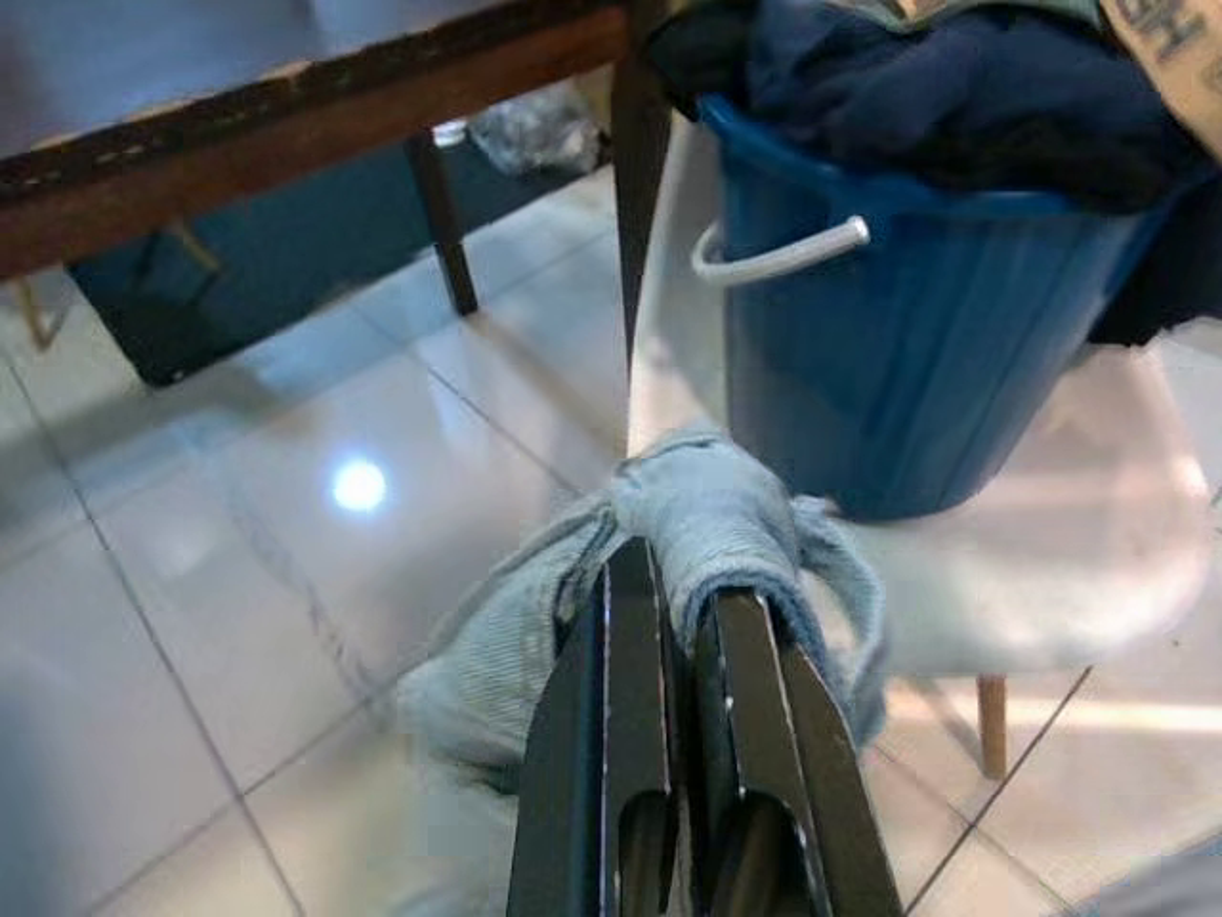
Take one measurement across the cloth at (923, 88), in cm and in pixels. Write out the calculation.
Actual size ≈ 20.0 cm
Endpoints: (750, 61), (1180, 129)
Size in pixels = √((1180 - 750)² + (129 - 61)²) = 435 px
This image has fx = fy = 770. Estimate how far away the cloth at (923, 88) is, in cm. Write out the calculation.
Depth = focal length × actual size / size in pixels = 770 × 20.0 / 435 = 35.4 cm
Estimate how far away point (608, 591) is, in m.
0.088
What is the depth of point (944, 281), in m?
0.407
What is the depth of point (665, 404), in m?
0.620
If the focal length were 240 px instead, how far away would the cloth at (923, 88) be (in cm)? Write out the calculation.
Depth = focal length × actual size / size in pixels = 240 × 20.0 / 435 = 11.0 cm
